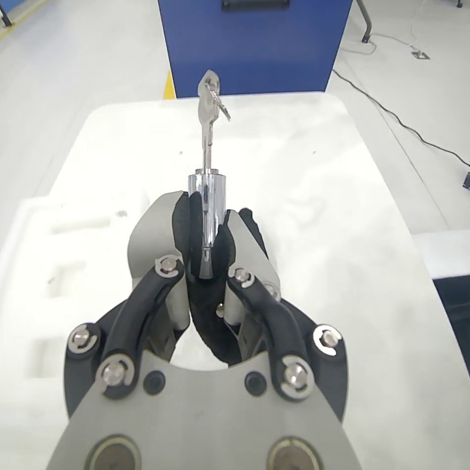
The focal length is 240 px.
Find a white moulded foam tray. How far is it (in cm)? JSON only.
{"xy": [61, 270], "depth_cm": 31.4}
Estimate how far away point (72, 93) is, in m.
1.768
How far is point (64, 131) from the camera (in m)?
1.519
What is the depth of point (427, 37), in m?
1.936
